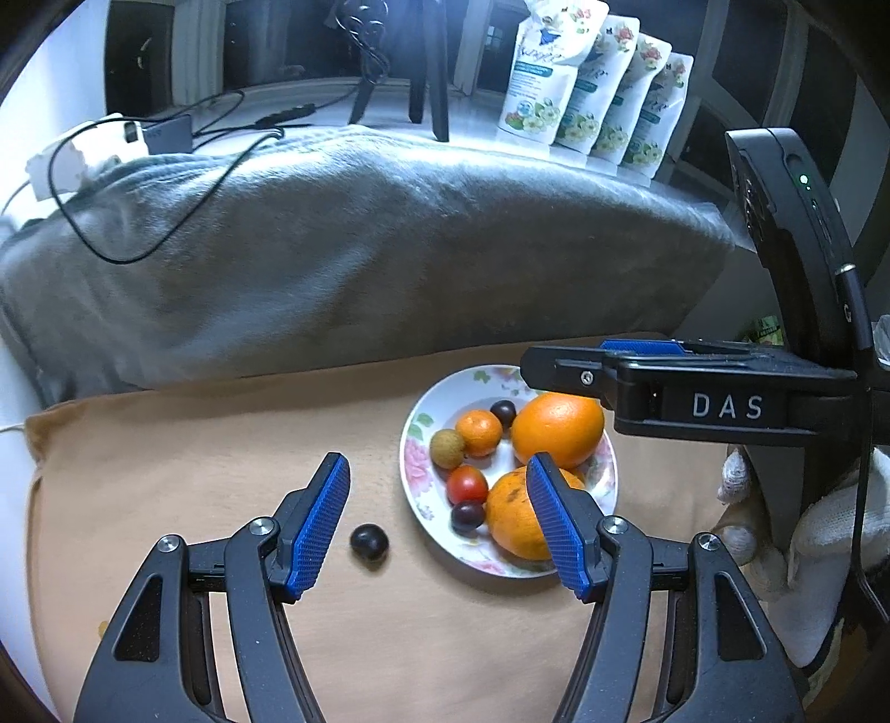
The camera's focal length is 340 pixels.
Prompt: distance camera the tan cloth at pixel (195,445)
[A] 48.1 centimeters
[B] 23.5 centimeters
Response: B

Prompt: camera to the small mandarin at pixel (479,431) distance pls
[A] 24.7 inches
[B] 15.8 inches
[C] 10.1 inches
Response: C

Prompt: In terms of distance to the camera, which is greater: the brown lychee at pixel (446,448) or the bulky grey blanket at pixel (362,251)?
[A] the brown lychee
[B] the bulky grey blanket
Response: A

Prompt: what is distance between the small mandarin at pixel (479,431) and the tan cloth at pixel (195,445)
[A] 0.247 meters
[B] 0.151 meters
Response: A

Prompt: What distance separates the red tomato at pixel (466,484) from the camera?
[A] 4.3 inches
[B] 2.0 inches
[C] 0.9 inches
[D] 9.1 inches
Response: D

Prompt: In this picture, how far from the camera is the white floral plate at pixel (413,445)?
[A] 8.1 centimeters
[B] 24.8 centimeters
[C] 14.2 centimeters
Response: B

